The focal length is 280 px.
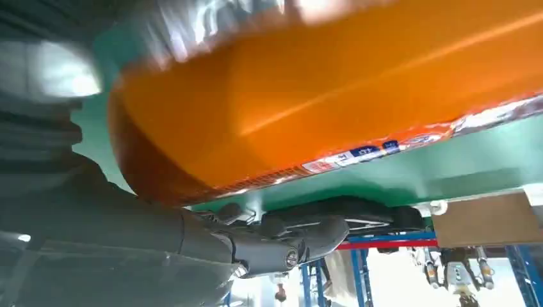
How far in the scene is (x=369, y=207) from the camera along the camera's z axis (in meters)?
0.631

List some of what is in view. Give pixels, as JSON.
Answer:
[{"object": "bottle", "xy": [333, 89]}]
